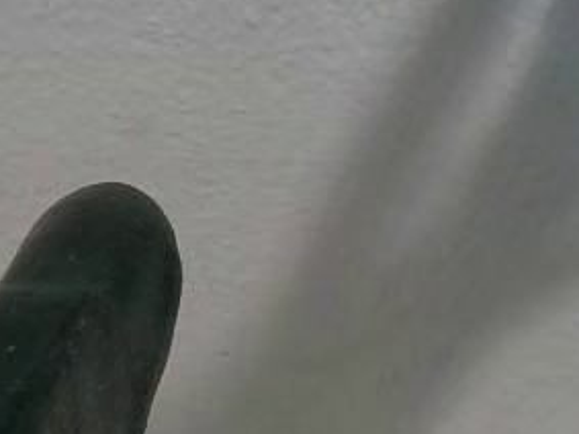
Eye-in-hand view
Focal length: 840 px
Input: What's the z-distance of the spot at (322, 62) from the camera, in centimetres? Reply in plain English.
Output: The spot at (322, 62) has a depth from the camera of 19.3 cm.
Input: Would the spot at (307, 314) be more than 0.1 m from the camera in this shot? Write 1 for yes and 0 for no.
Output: 1
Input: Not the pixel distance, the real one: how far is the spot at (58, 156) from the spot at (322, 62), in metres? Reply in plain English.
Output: The distance of the spot at (58, 156) from the spot at (322, 62) is about 0.067 m.
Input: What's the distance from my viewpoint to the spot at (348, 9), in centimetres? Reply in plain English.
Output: Along the camera's viewing axis, the spot at (348, 9) is 18.4 cm out.
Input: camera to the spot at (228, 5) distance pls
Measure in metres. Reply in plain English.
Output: The camera is separated from the spot at (228, 5) by 0.181 m.
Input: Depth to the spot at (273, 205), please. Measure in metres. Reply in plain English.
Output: The depth of the spot at (273, 205) is 0.223 m.
